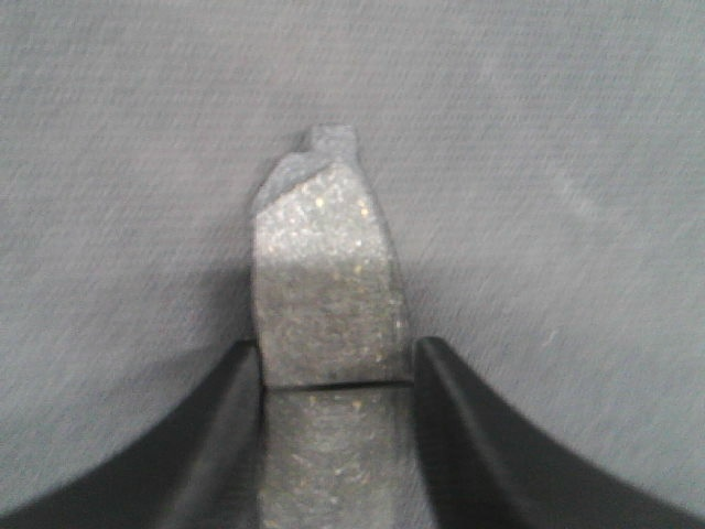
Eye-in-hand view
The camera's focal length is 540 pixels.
Could you check which is nearer to the camera, the spot at 679,257 or the spot at 177,398?
spot at 177,398
Compute the depth of the spot at 454,217 in camera coordinates. [inches]
5.7
What's the depth to the spot at 111,214 in inches?
4.9
